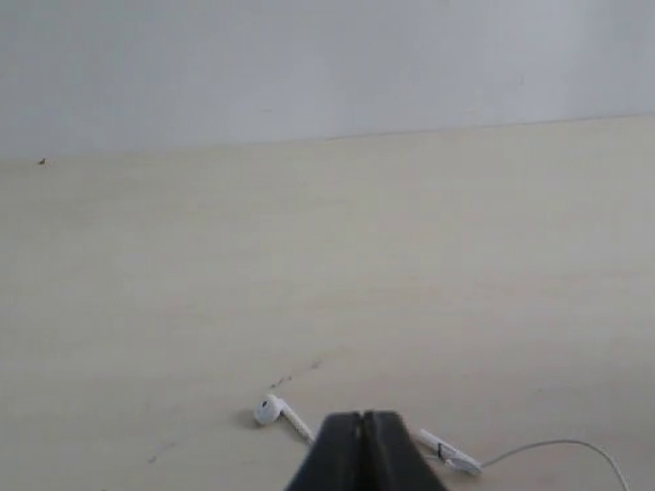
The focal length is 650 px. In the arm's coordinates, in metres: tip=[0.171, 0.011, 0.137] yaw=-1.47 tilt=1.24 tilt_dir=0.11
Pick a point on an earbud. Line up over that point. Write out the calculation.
Earbud: pixel (272, 408)
Spot straight below the gripper: below the picture
Offset right in the picture ≈ -0.049 m
Offset up in the picture ≈ 0.164 m
Picture right, in the arm's axes = (cos(yaw), sin(yaw)) = (cos(-1.47), sin(-1.47)) = (0.101, -0.995)
Picture up, in the arm's axes = (-sin(yaw), cos(yaw)) = (0.995, 0.101)
Move = offset right × picture right + offset up × picture up = -0.049 × (0.101, -0.995) + 0.164 × (0.995, 0.101) = (0.158, 0.065) m
Target = tip + move = (0.171, 0.011) + (0.158, 0.065) = (0.329, 0.076) m
Length of the move = √(0.158² + 0.065²) = 0.171 m
Lined up already (within 0.02 m)? 0.171 ≥ 0.02, so no
